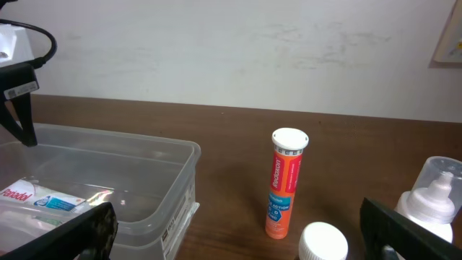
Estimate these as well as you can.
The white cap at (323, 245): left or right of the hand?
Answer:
right
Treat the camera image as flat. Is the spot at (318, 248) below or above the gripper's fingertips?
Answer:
Below
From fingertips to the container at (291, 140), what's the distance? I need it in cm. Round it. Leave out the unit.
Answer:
14
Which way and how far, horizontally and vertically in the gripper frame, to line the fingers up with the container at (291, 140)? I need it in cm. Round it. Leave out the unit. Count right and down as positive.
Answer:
[6, 3]
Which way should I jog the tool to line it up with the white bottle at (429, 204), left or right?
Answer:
right
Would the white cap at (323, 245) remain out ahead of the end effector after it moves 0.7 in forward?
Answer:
Yep
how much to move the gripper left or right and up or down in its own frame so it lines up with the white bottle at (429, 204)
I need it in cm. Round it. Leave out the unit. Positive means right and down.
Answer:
[16, 6]
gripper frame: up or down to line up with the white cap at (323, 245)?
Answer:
down
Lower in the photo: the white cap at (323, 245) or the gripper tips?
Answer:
The white cap at (323, 245)
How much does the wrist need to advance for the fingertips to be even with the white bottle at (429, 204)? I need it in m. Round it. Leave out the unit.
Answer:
0.07
